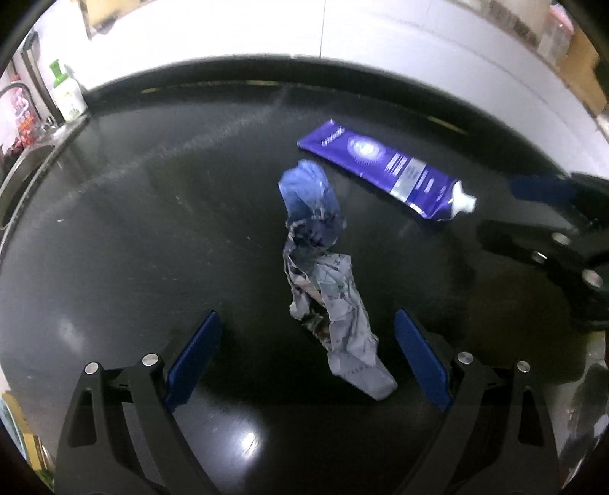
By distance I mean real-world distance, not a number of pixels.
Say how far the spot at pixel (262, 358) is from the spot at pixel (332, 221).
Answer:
Roughly 8.2 cm.
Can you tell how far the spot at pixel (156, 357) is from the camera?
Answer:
Roughly 6.7 cm.
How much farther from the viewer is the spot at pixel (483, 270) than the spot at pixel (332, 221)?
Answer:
Roughly 2.4 cm.
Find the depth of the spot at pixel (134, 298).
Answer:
Roughly 12.2 cm.
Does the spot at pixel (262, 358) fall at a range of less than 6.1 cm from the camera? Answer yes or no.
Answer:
No.
